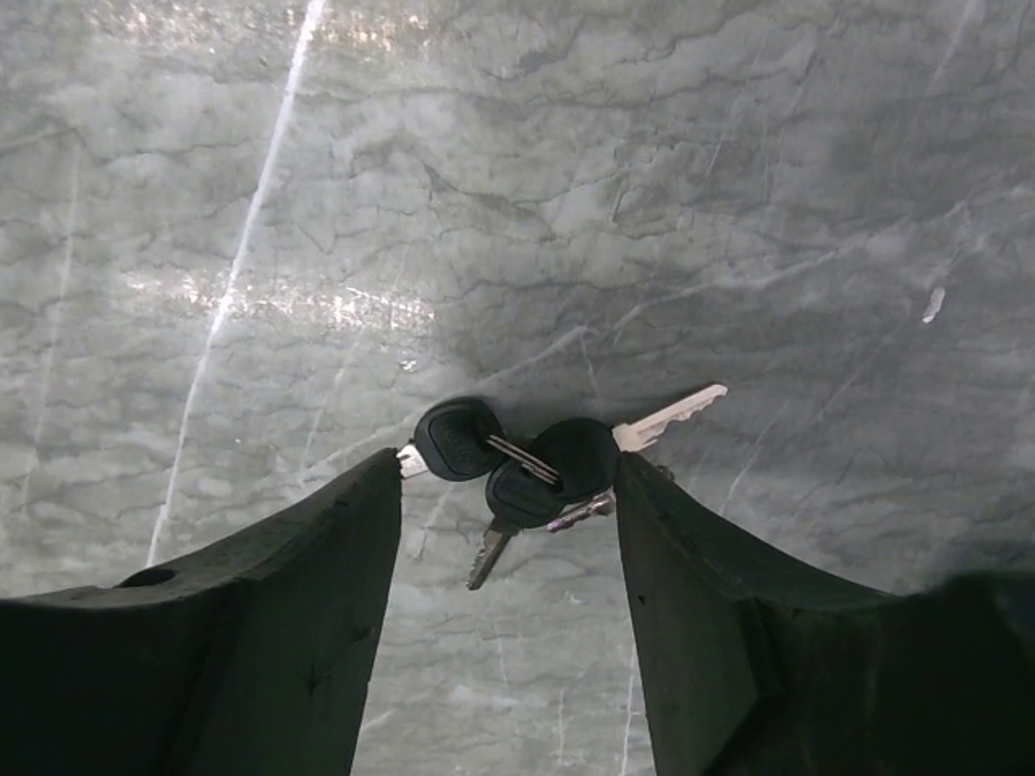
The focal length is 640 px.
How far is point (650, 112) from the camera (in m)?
0.137
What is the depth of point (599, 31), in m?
0.131
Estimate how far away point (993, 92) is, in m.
0.131
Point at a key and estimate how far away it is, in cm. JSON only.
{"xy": [450, 448], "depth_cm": 16.6}
